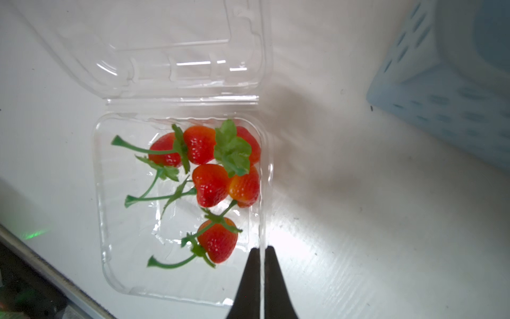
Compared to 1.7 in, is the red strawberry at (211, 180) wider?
no
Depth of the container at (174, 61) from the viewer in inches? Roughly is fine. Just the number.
6
